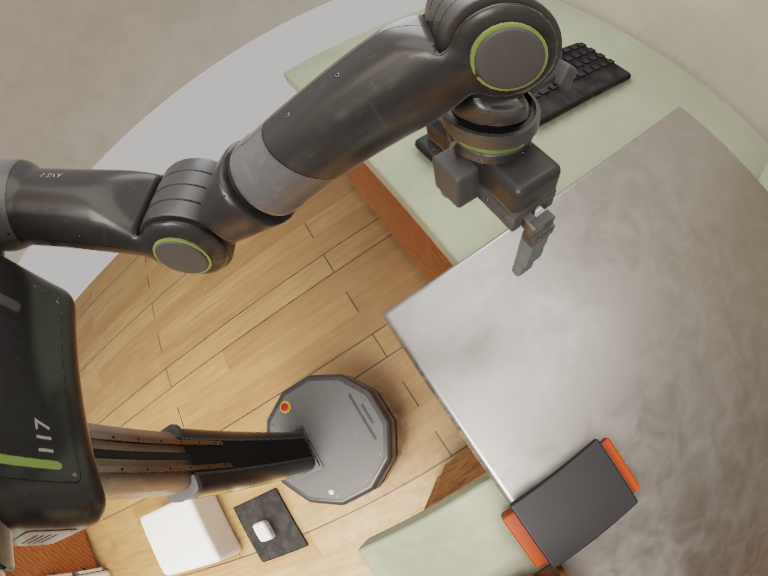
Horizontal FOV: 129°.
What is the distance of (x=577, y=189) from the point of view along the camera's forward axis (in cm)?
57.1

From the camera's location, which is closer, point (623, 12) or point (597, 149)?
point (597, 149)

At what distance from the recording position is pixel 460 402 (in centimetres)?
48.4

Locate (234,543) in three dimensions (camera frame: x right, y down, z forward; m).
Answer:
(-0.731, 1.250, 1.232)

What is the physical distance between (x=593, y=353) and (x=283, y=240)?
1.720 m

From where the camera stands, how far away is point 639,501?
0.352 meters

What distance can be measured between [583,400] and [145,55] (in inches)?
188.30

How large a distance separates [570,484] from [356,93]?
0.517 meters

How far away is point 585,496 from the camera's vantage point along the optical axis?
1.188 ft

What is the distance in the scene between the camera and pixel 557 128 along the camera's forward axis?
81.8cm

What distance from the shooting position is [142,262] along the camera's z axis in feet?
7.027

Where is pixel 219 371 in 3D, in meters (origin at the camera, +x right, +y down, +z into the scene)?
(-0.884, 0.449, 1.656)

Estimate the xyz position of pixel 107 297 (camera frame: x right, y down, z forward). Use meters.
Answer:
(-2.226, 0.076, 2.124)

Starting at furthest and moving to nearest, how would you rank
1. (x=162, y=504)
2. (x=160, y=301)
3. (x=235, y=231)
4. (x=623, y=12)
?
(x=160, y=301)
(x=162, y=504)
(x=623, y=12)
(x=235, y=231)

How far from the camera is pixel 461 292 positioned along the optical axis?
54.8 cm

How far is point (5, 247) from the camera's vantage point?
0.209 m

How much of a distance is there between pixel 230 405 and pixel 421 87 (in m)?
1.777

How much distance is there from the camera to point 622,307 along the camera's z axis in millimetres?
474

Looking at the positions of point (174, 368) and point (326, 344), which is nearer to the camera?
point (326, 344)

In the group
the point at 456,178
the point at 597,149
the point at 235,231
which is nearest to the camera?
the point at 456,178

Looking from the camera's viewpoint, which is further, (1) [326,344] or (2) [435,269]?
(1) [326,344]

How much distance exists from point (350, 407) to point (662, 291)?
3.433 ft

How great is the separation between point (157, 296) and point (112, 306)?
58.5 centimetres
